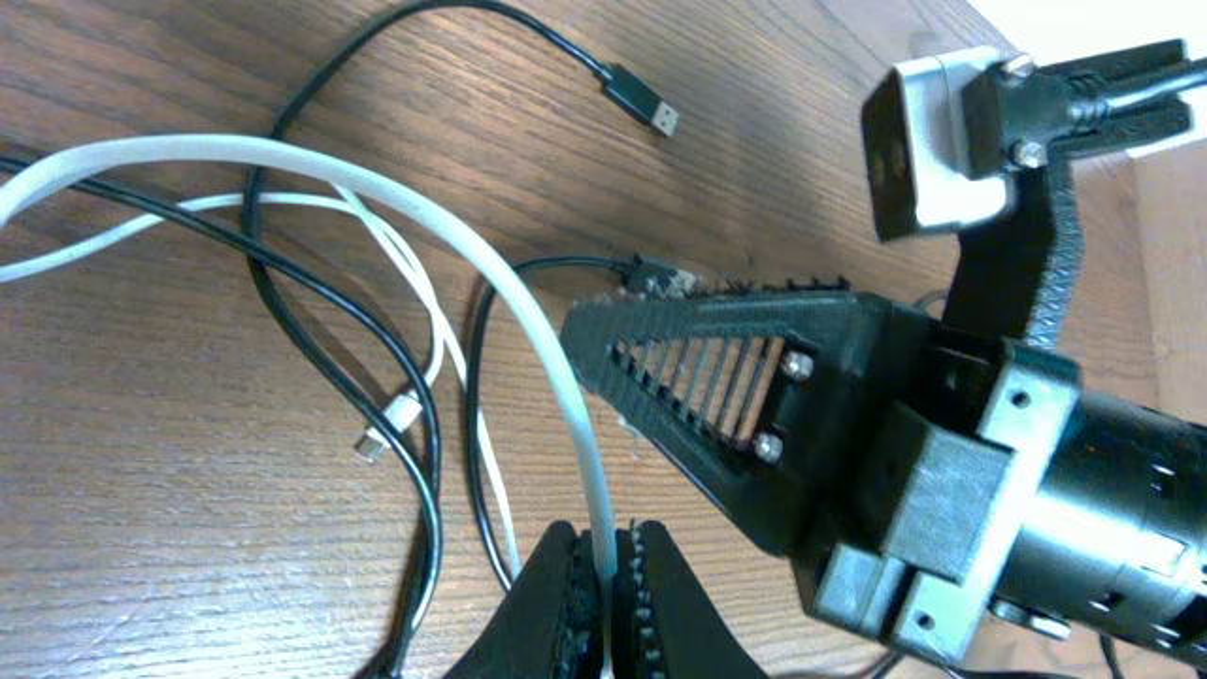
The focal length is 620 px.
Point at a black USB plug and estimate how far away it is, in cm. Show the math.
Position in the image: (627, 91)
Opposite edges: (611, 77), (674, 128)
Size in pixels = √((674 - 611)² + (128 - 77)²) = 81 px
Physical size ≈ 3.9 cm
Depth = focal length · physical size / size in pixels = 620 · 3.9 / 81 = 29.9 cm
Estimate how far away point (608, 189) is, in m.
0.273
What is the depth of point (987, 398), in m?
0.113
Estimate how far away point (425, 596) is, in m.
0.199
